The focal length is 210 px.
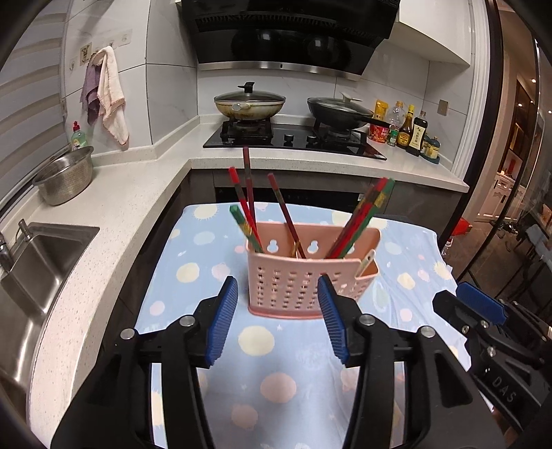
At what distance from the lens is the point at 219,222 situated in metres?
0.480

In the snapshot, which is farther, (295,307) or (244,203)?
(295,307)

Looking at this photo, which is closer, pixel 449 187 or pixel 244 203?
pixel 244 203

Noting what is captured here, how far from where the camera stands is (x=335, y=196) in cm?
79.6

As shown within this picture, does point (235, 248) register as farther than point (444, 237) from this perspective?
No

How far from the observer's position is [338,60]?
2.696ft

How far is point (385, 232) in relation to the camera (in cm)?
50.6

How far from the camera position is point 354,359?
6.0cm

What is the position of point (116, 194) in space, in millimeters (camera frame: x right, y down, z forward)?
(-443, -83, 463)

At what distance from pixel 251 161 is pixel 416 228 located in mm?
561

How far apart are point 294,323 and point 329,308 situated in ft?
0.825

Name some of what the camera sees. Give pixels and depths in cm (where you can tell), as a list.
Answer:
- white spoon handle (367,261): 29.5 cm
- pink perforated utensil holder (311,273): 24.8 cm
- blue dotted cloth (276,373): 24.4 cm
- sink (31,263)
- steel colander (64,174)
- dark doorway (511,207)

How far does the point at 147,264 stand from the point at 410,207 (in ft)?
3.352

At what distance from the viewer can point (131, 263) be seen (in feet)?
1.113

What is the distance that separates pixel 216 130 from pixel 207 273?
0.810 meters

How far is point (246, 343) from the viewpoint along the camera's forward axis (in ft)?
0.913

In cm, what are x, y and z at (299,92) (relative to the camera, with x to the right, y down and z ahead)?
(13.3, -74.2, 102.9)

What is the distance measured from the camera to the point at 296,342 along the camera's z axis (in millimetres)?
285
